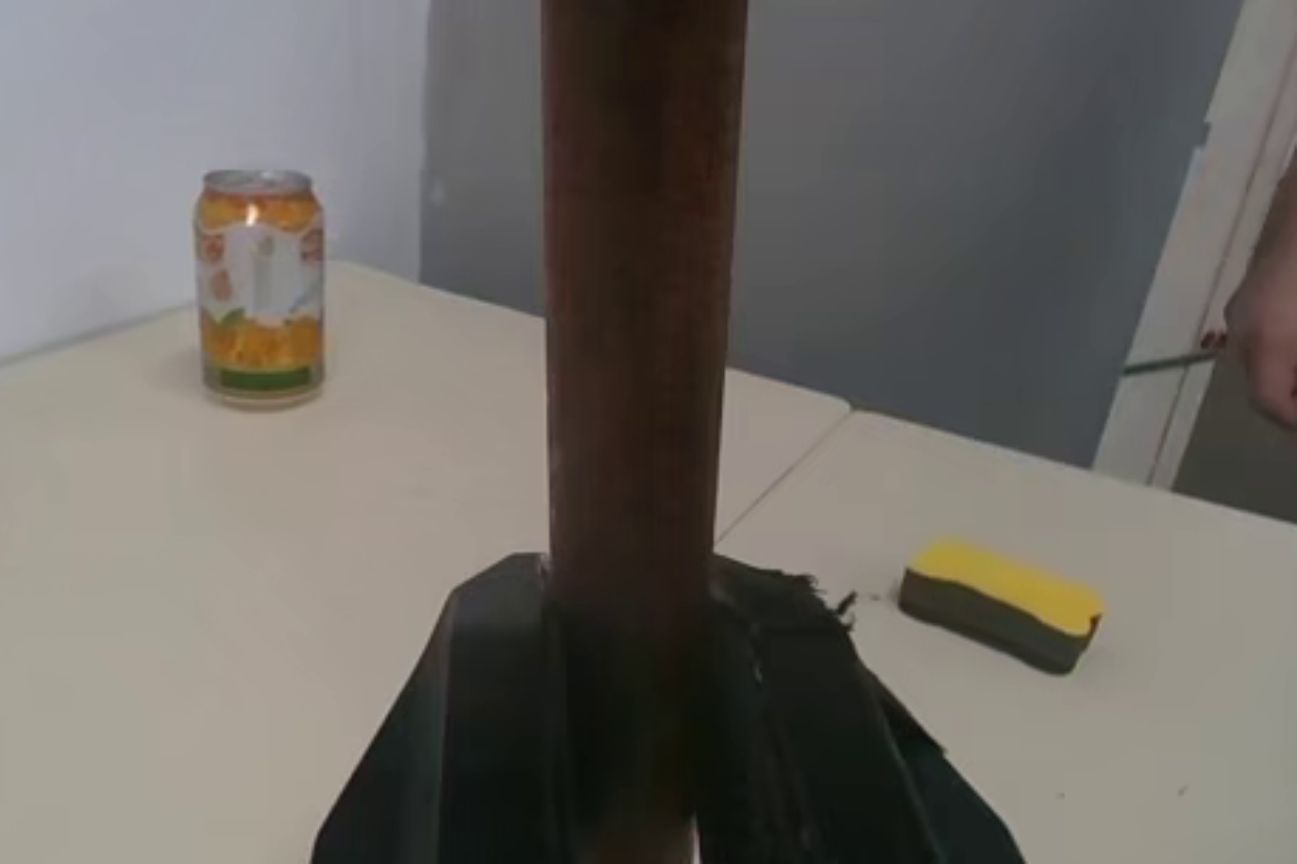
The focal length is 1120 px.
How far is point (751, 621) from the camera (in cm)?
8.2
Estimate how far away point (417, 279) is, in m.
0.874
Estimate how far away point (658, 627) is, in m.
0.081
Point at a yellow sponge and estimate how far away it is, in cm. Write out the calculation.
Position in the image: (1015, 607)
Edges: (911, 566), (1092, 638)
Size in pixels = √((1092 - 911)² + (638 - 566)²) = 195 px
True size ≈ 6.6 cm
Distance from the camera = focal length × true size / size in pixels = 1120 × 6.6 / 195 = 37.9 cm
